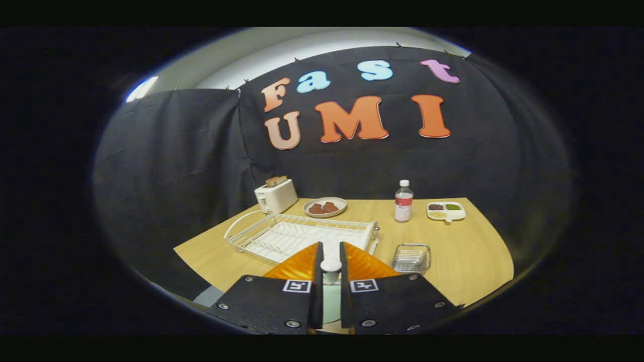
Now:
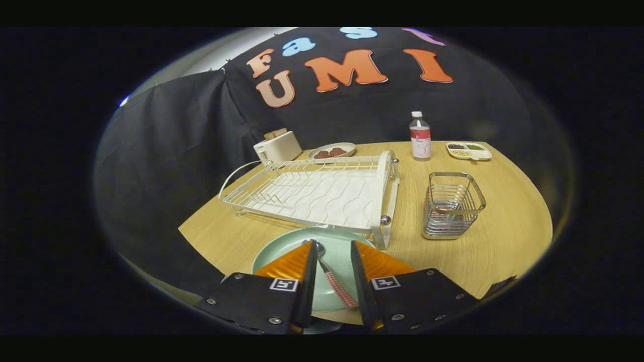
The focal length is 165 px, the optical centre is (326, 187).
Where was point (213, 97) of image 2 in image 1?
[223, 122]
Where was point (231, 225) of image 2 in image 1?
[231, 260]
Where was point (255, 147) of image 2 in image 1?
[257, 191]
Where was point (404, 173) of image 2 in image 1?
[383, 234]
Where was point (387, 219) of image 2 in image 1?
hidden
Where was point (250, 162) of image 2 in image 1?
[247, 196]
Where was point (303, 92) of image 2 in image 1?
[307, 139]
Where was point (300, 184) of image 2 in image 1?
[296, 232]
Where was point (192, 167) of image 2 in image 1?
[192, 191]
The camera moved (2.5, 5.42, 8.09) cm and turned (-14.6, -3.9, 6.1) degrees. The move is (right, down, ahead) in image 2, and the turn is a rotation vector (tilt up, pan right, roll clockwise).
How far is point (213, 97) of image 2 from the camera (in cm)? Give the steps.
Same point in image 1: (223, 122)
Lens distortion: too large to triangulate
Estimated depth ≈ 80.5 cm
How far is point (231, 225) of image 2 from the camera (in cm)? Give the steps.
Same point in image 1: (231, 260)
Lens distortion: too large to triangulate
Estimated depth ≈ 40.7 cm
